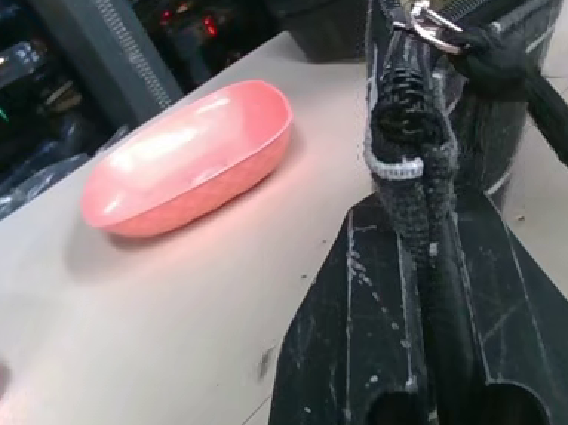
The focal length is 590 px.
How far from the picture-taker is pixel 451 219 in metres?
0.073

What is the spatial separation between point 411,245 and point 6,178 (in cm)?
90.7

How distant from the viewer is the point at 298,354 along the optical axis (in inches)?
2.53

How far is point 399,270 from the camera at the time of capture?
68 millimetres

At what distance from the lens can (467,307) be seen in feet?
0.204

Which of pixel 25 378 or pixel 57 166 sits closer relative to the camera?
pixel 25 378

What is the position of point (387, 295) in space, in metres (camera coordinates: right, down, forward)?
(0.012, 0.009, 0.065)

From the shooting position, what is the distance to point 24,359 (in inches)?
13.42

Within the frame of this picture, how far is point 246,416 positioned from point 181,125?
272mm

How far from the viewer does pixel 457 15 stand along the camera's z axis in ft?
0.310

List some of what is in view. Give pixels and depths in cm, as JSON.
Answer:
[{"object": "pouch", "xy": [470, 40], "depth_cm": 9.1}]

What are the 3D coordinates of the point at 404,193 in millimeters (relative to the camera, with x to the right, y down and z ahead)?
(15, -2, 71)

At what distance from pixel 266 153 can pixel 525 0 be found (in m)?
0.259

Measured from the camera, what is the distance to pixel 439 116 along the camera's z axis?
0.242ft

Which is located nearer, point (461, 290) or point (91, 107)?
point (461, 290)

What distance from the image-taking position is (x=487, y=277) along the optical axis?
0.212 ft

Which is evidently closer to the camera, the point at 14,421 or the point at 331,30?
the point at 14,421

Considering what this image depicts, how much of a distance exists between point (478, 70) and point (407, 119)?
2.7 cm
